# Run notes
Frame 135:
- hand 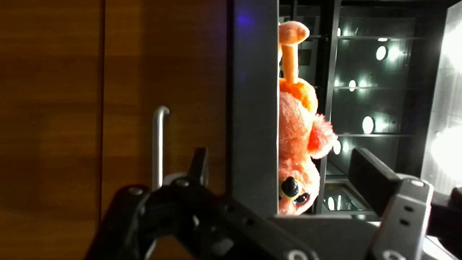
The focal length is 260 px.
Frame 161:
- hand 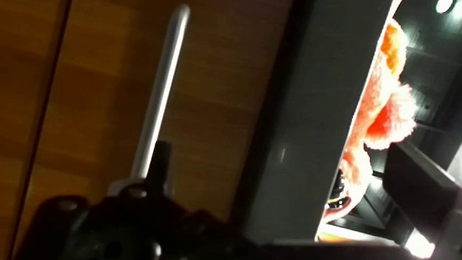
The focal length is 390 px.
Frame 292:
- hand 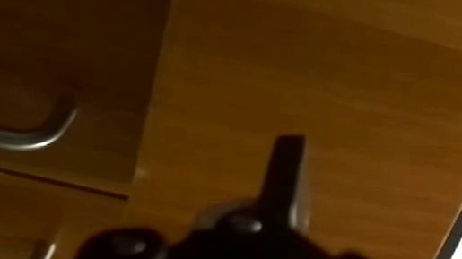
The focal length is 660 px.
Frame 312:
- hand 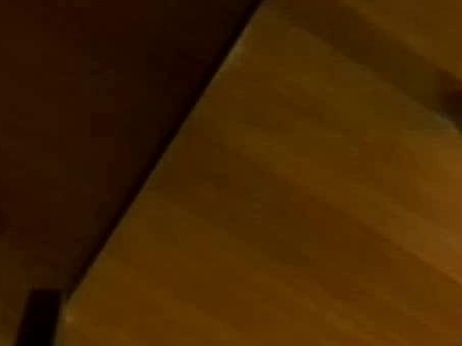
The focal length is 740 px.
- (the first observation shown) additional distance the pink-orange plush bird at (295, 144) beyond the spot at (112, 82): 0.2 feet
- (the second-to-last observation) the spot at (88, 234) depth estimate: 1.3 feet
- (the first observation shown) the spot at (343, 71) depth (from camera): 18.1 feet
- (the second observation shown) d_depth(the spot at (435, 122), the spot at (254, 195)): 19.0 feet
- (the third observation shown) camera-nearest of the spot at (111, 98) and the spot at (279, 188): The spot at (279, 188)
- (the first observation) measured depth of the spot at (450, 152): 16.4 feet
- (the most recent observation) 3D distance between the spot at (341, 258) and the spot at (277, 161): 0.1 feet
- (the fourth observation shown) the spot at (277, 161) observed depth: 0.7 feet
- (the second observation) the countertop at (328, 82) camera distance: 0.7 feet
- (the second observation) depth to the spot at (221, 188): 0.7 feet
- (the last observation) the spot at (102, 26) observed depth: 0.9 feet
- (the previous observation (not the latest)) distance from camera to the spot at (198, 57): 0.7 feet
